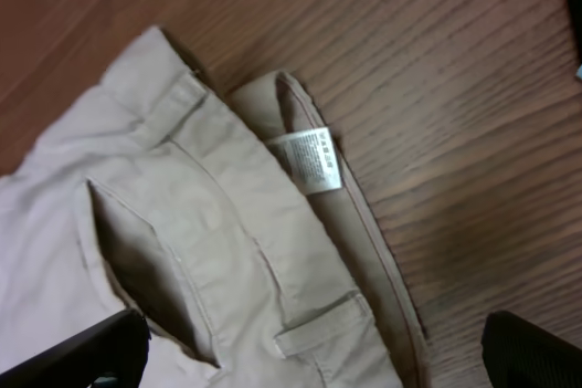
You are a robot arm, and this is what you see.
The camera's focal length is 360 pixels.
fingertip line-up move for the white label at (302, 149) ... 0.9 centimeters left, 0.6 centimeters up
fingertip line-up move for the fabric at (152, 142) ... 9.6 centimeters left, 1.4 centimeters up
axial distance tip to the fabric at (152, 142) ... 13.2 centimeters
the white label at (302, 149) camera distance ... 22.2 centimeters
